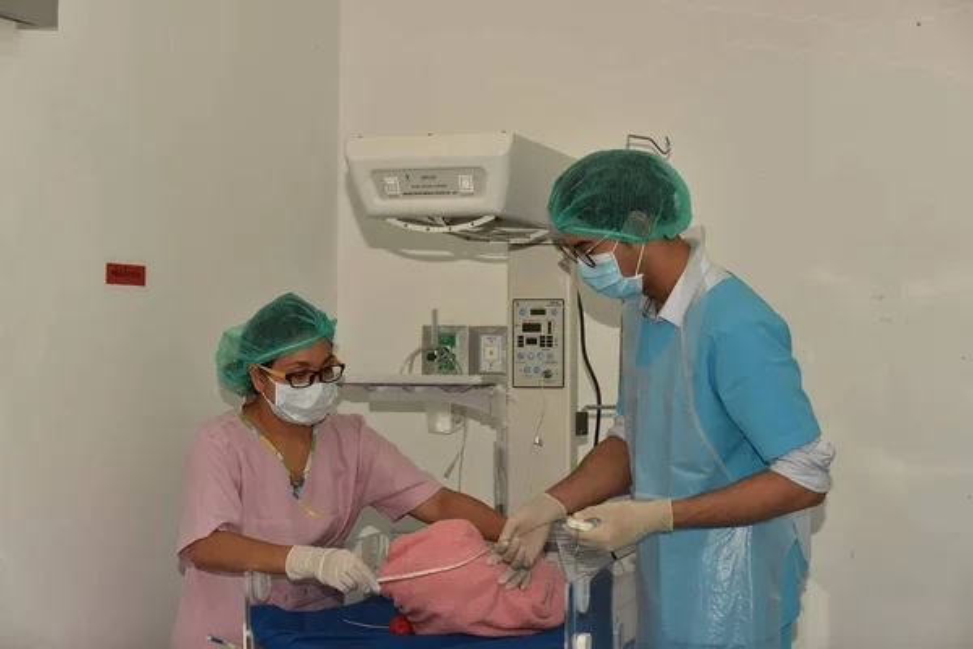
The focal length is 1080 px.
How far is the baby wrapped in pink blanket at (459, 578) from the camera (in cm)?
186.1
